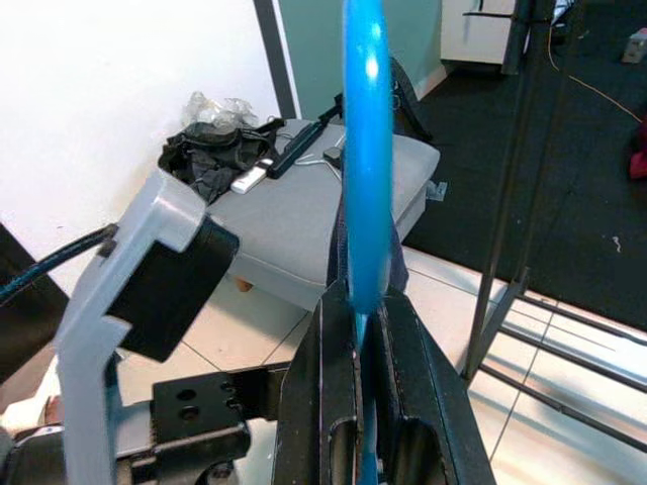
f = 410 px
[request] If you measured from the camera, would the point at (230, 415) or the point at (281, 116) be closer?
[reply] point at (230, 415)
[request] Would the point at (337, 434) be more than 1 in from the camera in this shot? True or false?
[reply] true
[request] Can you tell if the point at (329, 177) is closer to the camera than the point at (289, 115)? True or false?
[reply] true
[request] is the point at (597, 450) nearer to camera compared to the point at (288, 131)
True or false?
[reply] true
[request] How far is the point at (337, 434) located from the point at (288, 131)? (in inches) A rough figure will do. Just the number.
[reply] 46
